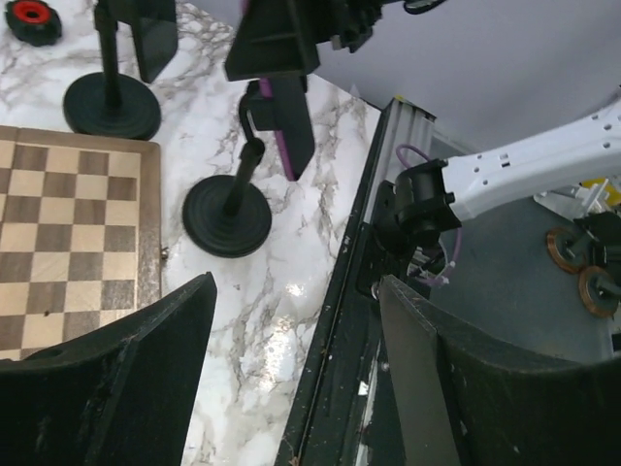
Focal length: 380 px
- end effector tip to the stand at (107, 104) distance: 44.3 cm
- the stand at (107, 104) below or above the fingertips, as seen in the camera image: above
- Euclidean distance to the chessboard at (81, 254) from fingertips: 32.4 cm
